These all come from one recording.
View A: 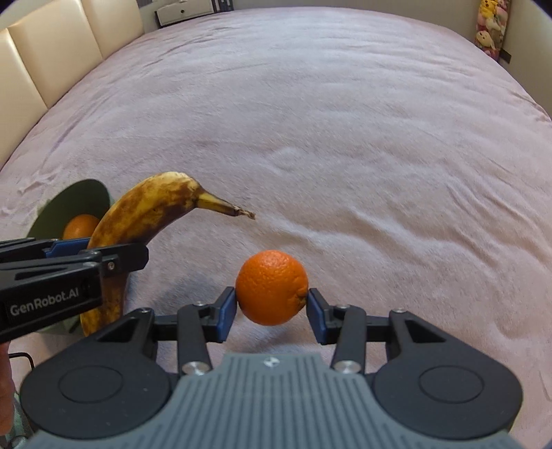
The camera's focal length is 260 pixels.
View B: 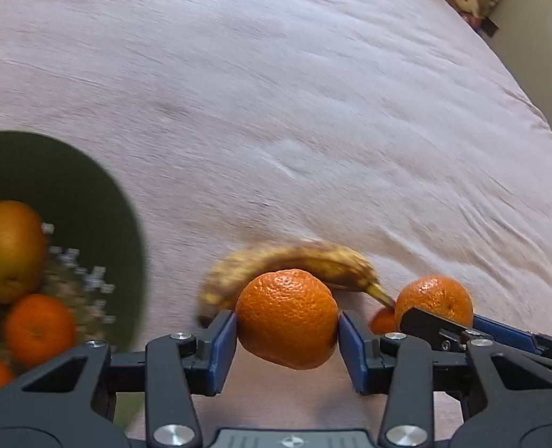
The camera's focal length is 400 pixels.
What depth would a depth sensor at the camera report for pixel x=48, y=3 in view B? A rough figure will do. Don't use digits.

Forty-one centimetres

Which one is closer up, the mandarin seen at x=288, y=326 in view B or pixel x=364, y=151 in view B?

The mandarin seen at x=288, y=326 in view B

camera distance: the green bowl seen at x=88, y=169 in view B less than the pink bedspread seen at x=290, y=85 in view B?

Yes

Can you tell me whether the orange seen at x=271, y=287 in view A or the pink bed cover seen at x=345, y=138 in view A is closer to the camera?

The orange

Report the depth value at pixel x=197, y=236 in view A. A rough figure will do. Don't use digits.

Twenty-eight centimetres

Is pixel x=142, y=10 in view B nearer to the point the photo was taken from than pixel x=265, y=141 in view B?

No

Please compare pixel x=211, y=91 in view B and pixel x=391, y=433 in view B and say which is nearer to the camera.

Pixel x=391, y=433 in view B

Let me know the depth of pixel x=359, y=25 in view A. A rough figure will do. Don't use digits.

Sixty-nine centimetres

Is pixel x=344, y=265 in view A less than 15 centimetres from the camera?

No

